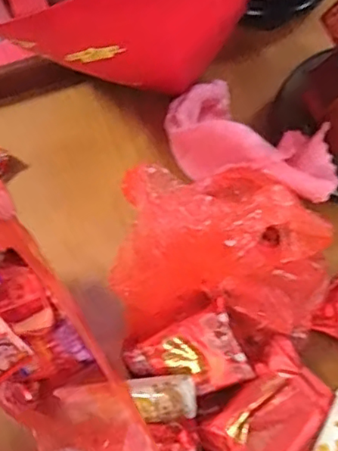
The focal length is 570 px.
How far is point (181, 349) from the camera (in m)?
0.556
